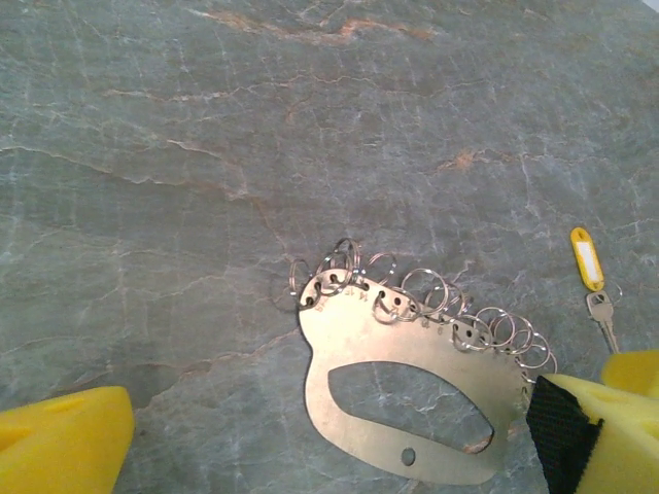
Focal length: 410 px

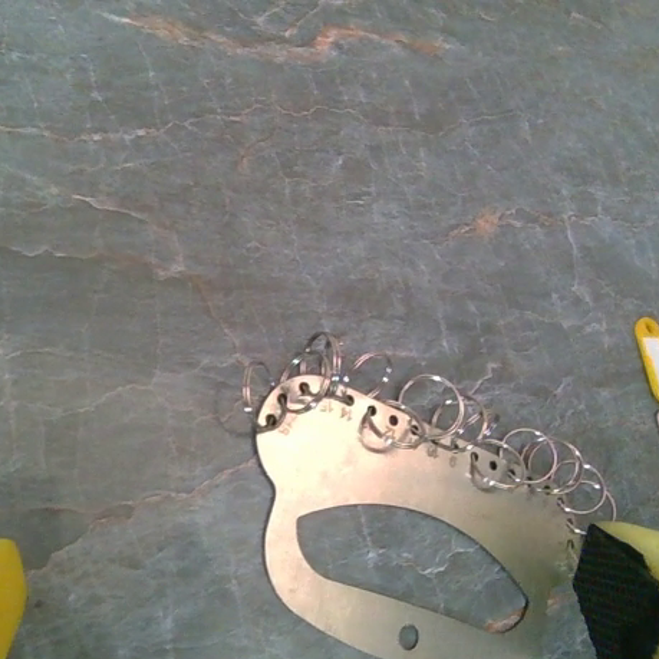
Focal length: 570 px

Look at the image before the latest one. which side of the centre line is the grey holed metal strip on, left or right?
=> right
